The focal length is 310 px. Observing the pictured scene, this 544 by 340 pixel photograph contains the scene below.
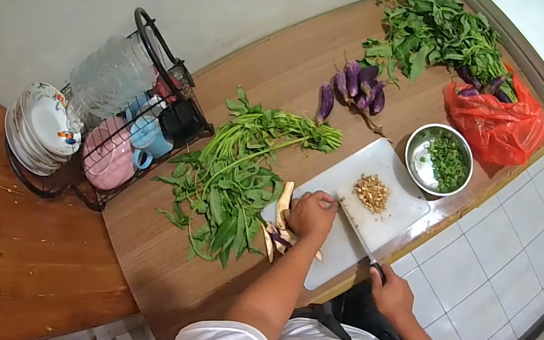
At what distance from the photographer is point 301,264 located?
1.812 feet

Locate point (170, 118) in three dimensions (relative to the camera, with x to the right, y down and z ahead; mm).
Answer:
(-251, -127, 714)

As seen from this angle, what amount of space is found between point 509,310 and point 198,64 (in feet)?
6.113

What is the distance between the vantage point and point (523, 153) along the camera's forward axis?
55.3 cm

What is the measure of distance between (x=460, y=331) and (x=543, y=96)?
1.240 meters

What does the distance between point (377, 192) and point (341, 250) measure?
166mm

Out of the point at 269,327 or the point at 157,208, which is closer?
the point at 269,327

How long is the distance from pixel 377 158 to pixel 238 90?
426 millimetres

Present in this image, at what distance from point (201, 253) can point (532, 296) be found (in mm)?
1748

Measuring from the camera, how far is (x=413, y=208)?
0.697 metres

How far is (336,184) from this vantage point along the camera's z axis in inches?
28.81

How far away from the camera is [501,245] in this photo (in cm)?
125.8

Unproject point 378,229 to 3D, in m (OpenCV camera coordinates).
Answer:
(0.252, 0.142, 0.691)

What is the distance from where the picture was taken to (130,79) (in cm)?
60.7

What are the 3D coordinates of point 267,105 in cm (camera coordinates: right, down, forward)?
(-1.5, -17.6, 82.5)

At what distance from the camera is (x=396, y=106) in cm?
75.7

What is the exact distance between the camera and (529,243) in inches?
49.01

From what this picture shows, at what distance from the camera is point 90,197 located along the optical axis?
2.518 ft

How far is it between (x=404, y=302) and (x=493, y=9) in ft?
3.220

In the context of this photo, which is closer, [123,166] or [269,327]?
[269,327]
